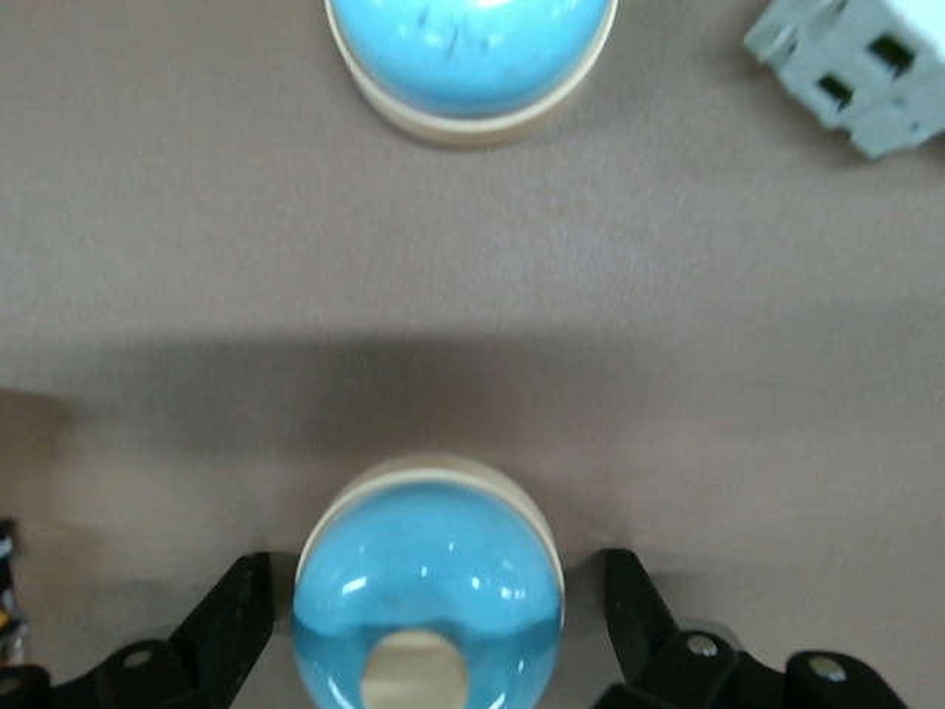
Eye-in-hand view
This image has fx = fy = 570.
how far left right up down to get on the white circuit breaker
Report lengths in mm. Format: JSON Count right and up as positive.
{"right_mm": 87, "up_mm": 123}
